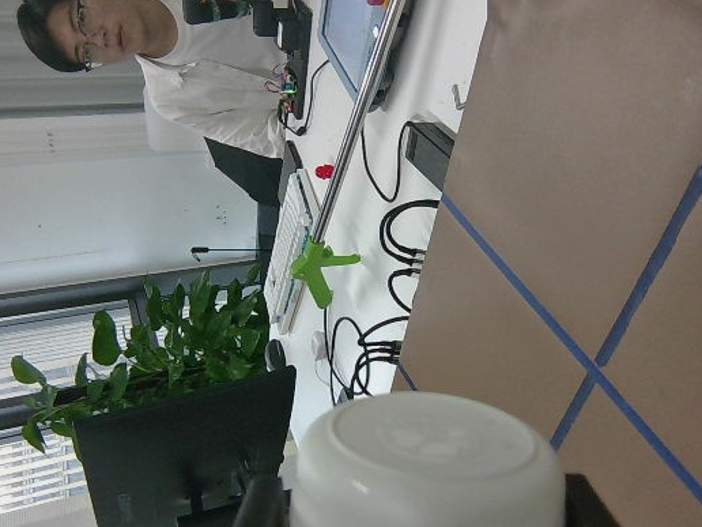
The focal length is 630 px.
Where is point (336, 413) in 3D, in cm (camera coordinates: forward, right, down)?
(14.3, -0.3, 3.4)

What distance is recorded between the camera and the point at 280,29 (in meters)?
1.096

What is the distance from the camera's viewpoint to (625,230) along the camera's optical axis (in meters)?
0.411

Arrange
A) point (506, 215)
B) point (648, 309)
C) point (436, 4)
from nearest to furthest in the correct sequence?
point (648, 309) < point (506, 215) < point (436, 4)

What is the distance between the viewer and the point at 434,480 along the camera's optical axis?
0.117 metres

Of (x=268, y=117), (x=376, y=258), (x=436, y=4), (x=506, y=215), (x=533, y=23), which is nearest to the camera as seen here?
(x=533, y=23)

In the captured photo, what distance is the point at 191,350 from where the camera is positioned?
2859 mm

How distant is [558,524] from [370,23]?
2.523ft

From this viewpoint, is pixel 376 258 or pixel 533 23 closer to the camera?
pixel 533 23

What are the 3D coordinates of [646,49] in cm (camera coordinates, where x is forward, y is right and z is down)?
(37.6, 17.9, -12.9)

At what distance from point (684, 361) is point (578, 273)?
0.101m

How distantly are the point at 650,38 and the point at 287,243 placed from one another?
0.959m

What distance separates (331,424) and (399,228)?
71.2 cm

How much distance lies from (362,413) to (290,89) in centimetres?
108.7

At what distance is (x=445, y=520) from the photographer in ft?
0.368

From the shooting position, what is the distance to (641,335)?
1.348 ft

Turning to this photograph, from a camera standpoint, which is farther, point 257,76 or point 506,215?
point 257,76

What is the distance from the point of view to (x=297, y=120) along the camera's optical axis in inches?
46.82

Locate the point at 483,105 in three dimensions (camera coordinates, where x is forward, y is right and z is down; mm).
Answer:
(533, 113, -134)

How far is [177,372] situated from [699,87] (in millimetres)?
2699

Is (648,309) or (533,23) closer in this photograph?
(648,309)

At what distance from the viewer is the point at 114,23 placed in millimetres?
1255

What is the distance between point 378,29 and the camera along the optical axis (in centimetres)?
76.8
